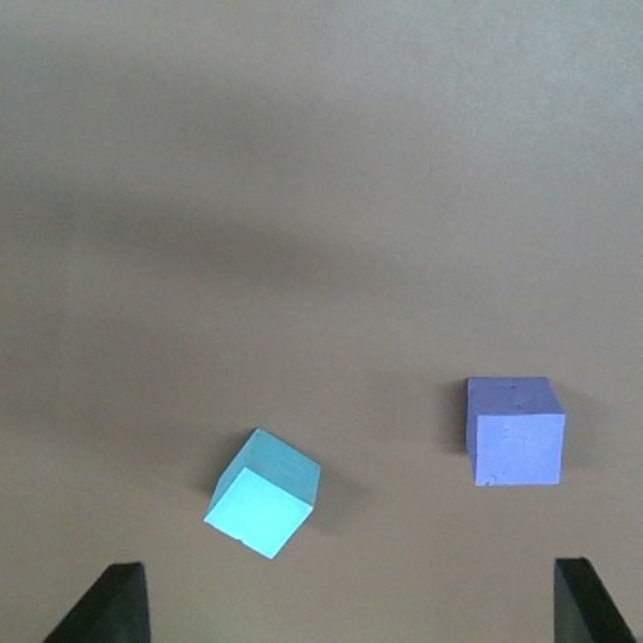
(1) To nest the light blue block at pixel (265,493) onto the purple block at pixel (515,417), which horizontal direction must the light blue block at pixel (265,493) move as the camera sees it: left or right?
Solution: right
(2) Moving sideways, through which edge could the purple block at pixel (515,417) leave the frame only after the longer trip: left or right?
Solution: left
